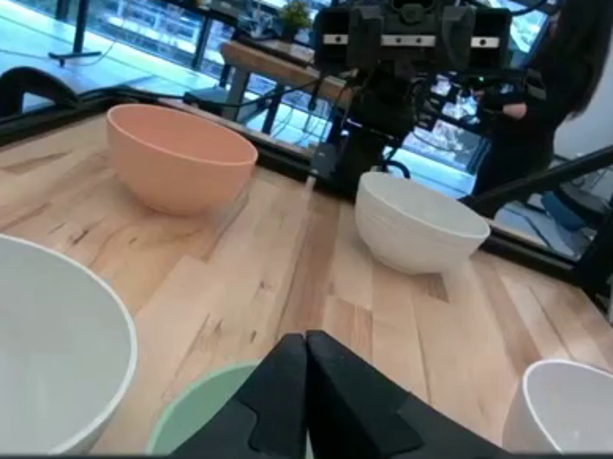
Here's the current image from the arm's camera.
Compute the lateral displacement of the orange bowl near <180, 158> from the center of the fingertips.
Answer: 7.5 centimeters left
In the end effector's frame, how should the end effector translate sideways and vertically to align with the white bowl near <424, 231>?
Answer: 15.5 centimeters right, then 8.4 centimeters down
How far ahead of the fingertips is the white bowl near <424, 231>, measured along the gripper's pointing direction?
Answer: 38.8 centimeters
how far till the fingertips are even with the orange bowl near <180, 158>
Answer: 34.9 centimeters
